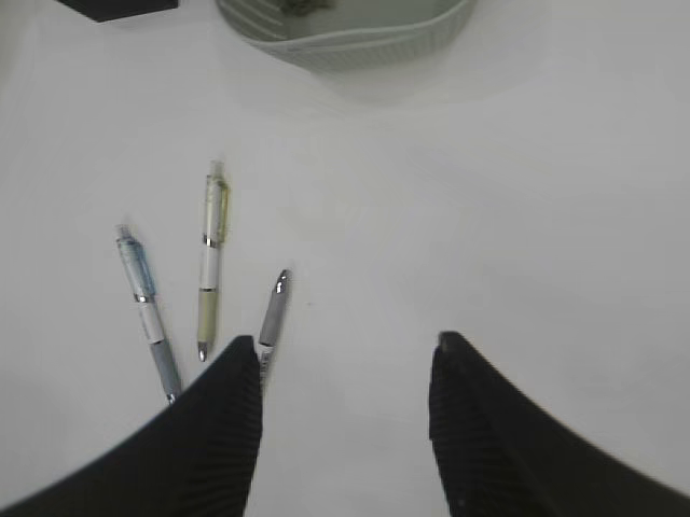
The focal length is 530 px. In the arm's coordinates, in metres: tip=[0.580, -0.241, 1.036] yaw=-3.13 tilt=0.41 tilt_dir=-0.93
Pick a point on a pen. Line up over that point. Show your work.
Pen: at (217, 187)
Where the gripper would land: (424, 240)
Offset right in the picture ≈ -0.151 m
Offset up in the picture ≈ 0.036 m
Picture right, in the arm's axes = (cos(yaw), sin(yaw)) = (cos(-3.13), sin(-3.13)) = (-1.000, -0.012)
Picture up, in the arm's axes = (-sin(yaw), cos(yaw)) = (0.012, -1.000)
Move = offset right × picture right + offset up × picture up = -0.151 × (-1.000, -0.012) + 0.036 × (0.012, -1.000) = (0.151, -0.034) m
Goal = tip + move = (0.580, -0.241) + (0.151, -0.034) = (0.731, -0.275) m
Length of the move = √(0.151² + (-0.034)²) = 0.155 m
Lined up before the move (within 0.02 m)? 0.155 ≥ 0.02, so no
